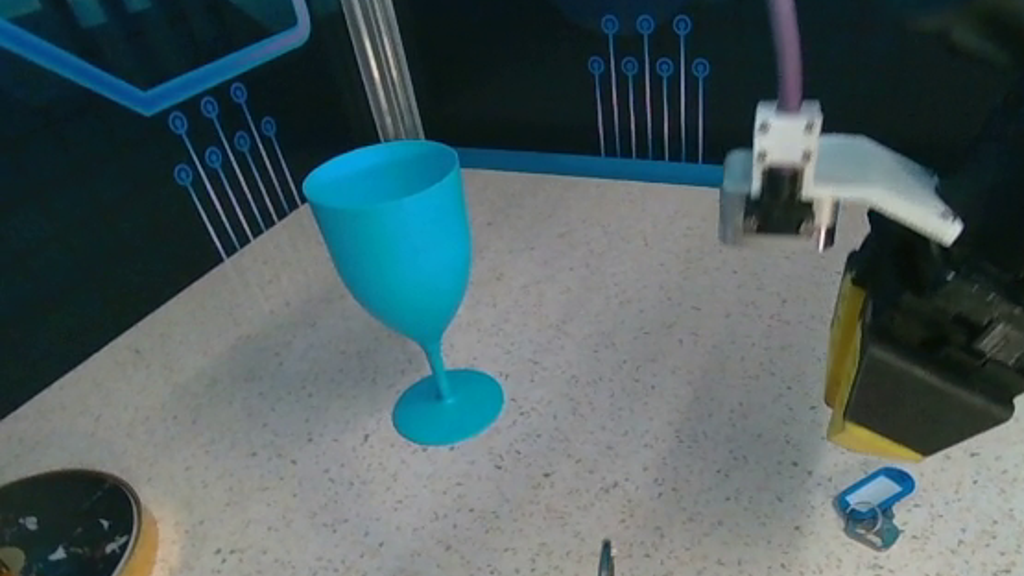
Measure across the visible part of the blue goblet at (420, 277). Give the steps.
Actual span ≈ 18.3 cm
Endpoints: (369, 146), (480, 431)
Span in pixels = sqrt((480 - 369)^2 + (431 - 146)^2) = 306 px
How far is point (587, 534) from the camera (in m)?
0.39
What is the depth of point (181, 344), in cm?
57.2
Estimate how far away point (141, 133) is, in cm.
58.4
